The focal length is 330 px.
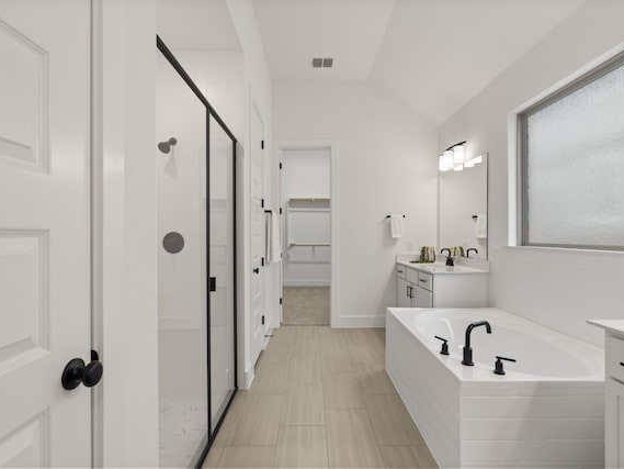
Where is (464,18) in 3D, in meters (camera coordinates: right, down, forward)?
(1.15, -1.63, 2.50)

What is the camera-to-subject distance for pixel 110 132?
746 millimetres

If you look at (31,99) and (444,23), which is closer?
(31,99)

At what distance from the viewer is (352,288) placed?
411 cm

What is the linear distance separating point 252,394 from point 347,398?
0.68m

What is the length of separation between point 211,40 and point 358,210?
2493mm

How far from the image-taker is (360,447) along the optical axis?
178cm

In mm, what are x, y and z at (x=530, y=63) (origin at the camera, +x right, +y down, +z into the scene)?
(1602, -1256, 2428)

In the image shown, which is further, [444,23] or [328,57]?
[328,57]

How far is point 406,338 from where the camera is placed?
2.29 m

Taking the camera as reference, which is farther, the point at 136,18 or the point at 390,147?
the point at 390,147

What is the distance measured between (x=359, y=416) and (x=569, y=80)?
2.55 meters

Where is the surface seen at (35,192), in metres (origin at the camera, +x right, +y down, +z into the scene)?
(-0.47, -0.07, 0.57)

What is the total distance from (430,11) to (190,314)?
111 inches

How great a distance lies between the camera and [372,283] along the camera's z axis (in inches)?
162

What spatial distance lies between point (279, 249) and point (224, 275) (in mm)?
1480

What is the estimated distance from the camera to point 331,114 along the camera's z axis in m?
4.11

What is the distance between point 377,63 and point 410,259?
230cm

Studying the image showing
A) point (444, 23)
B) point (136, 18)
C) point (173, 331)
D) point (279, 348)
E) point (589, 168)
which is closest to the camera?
point (136, 18)

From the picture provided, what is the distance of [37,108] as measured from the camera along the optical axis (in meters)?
0.59

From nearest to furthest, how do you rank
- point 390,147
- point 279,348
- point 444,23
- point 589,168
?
point 589,168 → point 444,23 → point 279,348 → point 390,147

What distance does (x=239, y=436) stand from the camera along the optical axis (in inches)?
74.4

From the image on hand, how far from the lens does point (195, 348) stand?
155 cm
